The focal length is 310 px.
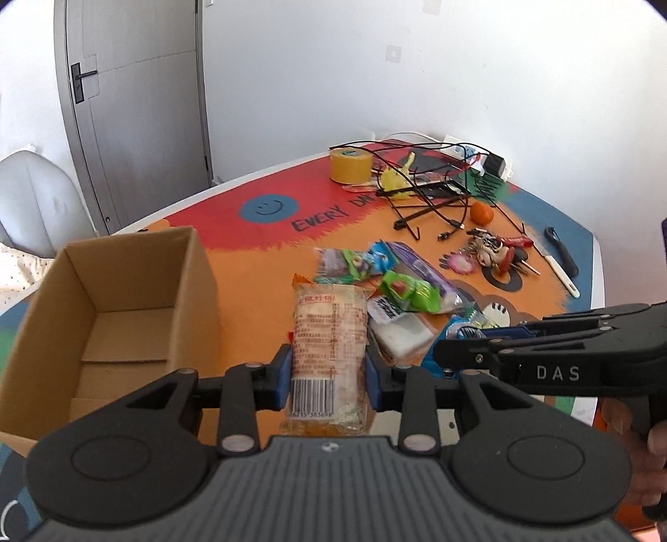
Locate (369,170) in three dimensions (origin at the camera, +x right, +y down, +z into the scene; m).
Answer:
(0.075, -0.201, 0.553)

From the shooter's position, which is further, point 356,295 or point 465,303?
point 465,303

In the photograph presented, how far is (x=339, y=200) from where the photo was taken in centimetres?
51.2

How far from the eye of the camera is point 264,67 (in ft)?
3.672

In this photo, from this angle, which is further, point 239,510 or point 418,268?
point 418,268

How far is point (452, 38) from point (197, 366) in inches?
35.08

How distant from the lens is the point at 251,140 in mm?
1452

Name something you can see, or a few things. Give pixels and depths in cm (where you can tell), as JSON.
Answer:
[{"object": "yellow tape roll", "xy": [349, 165], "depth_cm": 53.4}, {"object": "colourful table mat", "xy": [259, 267], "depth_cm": 37.6}, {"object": "orange fruit", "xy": [482, 214], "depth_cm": 47.0}, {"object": "knife", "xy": [558, 269], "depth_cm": 40.2}, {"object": "open cardboard box", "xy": [125, 309], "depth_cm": 29.4}, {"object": "clear orange-printed snack pack", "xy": [329, 342]}]

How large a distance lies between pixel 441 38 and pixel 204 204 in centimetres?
73.4

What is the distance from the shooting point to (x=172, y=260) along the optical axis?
271 mm

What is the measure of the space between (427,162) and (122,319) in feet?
2.299

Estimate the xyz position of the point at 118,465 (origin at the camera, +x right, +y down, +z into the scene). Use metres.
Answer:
(-0.043, 0.038, 0.044)

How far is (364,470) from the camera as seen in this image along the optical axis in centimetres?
5.2

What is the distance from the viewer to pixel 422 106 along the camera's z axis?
76.2cm

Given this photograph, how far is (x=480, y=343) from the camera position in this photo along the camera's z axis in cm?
15.4

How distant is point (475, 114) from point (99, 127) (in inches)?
70.23

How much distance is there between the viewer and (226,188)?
53.9 cm

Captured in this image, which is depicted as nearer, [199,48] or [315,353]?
[315,353]
